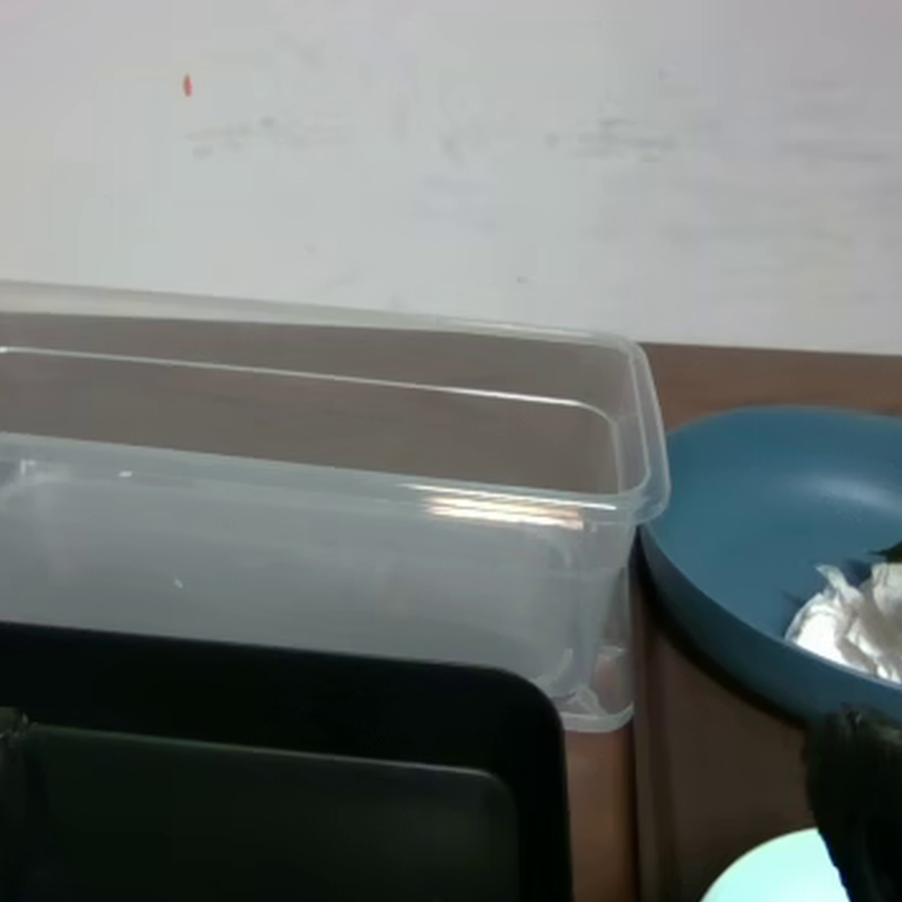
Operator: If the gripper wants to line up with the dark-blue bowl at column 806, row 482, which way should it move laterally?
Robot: right
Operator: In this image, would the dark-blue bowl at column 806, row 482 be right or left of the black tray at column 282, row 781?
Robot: right
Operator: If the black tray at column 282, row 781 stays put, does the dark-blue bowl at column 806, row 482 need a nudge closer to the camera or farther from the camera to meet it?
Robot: closer
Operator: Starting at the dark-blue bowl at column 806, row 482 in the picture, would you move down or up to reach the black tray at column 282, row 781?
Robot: down
